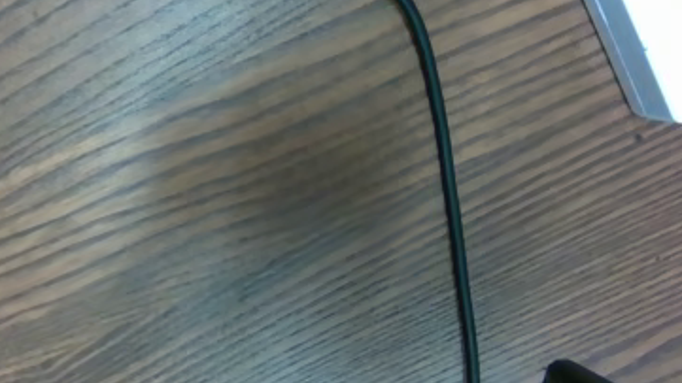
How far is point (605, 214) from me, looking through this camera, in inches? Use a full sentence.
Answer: The distance between the lens and point (605, 214) is 9.7 inches.
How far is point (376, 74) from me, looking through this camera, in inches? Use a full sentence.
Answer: The distance between the lens and point (376, 74) is 8.8 inches.
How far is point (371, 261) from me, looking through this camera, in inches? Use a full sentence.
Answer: The distance between the lens and point (371, 261) is 9.4 inches.
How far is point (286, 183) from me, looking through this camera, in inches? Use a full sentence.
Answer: The distance between the lens and point (286, 183) is 9.0 inches.
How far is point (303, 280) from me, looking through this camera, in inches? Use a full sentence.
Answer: The distance between the lens and point (303, 280) is 9.4 inches.
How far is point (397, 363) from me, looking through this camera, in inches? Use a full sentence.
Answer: The distance between the lens and point (397, 363) is 9.8 inches.
